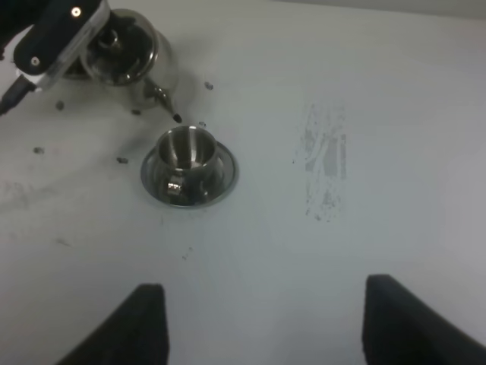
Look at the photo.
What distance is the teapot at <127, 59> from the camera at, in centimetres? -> about 38.5 cm
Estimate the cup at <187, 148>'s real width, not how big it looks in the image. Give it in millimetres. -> about 53 mm
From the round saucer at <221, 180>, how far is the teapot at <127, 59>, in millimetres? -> about 142 mm
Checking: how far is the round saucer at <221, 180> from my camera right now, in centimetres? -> about 45.2 cm
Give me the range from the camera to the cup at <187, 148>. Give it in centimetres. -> about 45.5 cm
